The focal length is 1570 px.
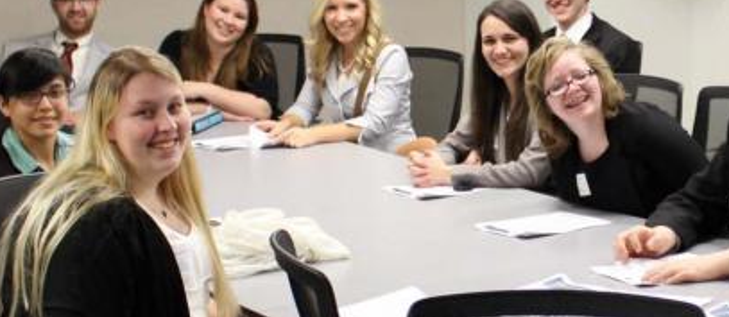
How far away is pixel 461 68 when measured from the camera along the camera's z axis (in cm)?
630

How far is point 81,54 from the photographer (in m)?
6.63

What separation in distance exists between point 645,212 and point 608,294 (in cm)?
224

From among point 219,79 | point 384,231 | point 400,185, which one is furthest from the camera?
point 219,79

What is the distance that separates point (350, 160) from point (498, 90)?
0.64 m

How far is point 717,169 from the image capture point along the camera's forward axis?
12.7 feet

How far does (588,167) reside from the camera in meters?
4.30

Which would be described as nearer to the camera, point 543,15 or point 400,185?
point 400,185

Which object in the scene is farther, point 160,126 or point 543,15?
point 543,15

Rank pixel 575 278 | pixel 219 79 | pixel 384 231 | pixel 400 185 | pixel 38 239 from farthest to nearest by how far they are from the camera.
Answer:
pixel 219 79 > pixel 400 185 > pixel 384 231 > pixel 575 278 > pixel 38 239

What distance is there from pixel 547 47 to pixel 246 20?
236 cm

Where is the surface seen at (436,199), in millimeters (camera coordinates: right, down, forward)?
(214, 123, 4692)

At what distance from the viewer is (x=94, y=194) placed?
2949mm

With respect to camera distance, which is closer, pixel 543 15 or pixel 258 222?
pixel 258 222

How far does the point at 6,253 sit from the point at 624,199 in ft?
6.08

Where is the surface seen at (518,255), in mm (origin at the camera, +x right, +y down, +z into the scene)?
(374, 235, 3803)

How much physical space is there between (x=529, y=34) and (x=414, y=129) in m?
1.41

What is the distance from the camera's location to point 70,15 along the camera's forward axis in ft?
21.6

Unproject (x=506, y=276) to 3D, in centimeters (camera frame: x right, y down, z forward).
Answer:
(32, 27, 355)

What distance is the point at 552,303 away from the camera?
2084mm

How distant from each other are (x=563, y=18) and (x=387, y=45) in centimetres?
69

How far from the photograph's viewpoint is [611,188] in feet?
14.0

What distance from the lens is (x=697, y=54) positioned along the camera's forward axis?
7.95 metres
